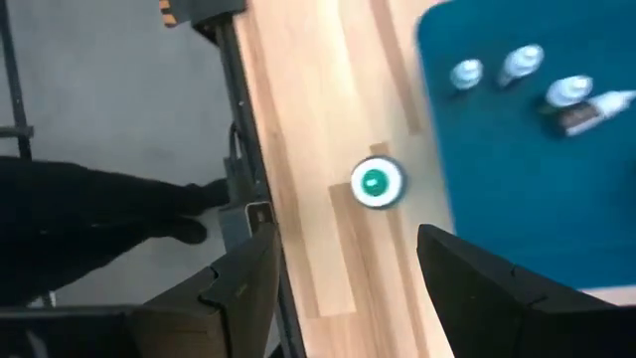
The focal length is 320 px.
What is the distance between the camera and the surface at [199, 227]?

119.8cm.

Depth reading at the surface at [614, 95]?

21.6cm.

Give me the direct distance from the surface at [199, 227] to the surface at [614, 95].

119.9cm.

